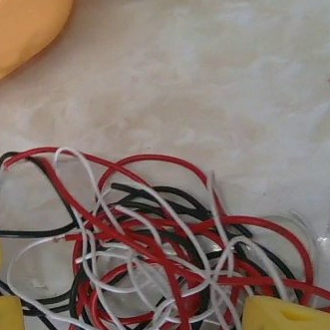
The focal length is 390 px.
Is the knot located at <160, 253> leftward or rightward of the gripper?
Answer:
right
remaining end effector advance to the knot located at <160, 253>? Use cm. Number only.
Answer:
9.3
